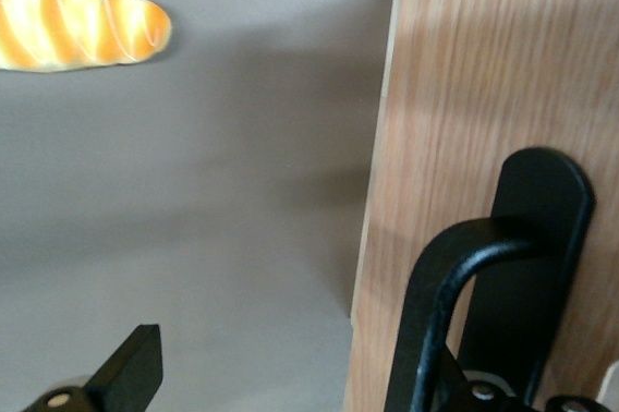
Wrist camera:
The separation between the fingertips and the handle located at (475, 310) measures 0.070 m.
